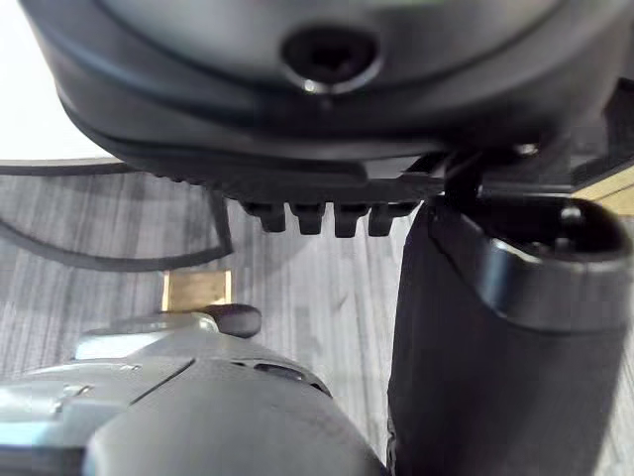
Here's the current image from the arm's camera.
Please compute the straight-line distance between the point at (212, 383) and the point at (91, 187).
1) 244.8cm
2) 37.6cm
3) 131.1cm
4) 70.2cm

4

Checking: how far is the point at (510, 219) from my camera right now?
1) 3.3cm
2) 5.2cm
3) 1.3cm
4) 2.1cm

2

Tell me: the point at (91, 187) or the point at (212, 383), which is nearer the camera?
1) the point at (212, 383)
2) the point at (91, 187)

1

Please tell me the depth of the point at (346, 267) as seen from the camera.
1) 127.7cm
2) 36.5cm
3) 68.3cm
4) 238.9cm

3

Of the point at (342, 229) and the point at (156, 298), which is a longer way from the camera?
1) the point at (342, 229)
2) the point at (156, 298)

2

